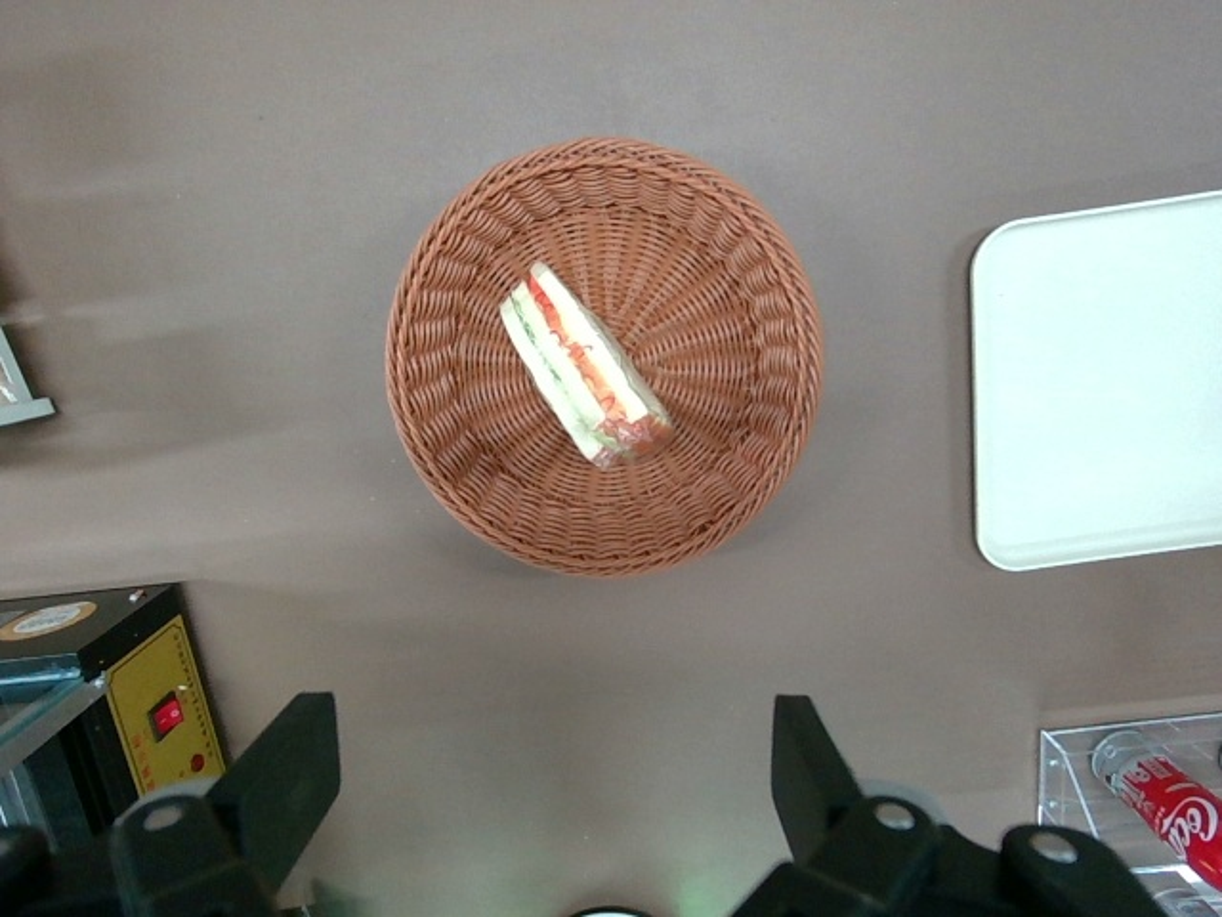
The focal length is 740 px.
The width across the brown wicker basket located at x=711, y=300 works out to 28.6 cm.
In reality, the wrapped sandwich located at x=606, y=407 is 5.4 cm wide.
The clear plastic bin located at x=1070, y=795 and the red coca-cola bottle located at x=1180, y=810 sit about 10.7 cm from each other.
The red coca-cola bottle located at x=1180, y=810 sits 53.8 cm from the camera.
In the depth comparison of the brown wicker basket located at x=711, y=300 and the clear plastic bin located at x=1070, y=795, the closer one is the brown wicker basket.
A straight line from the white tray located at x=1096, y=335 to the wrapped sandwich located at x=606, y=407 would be 38.0 cm long.
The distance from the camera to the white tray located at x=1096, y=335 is 54.1 cm.
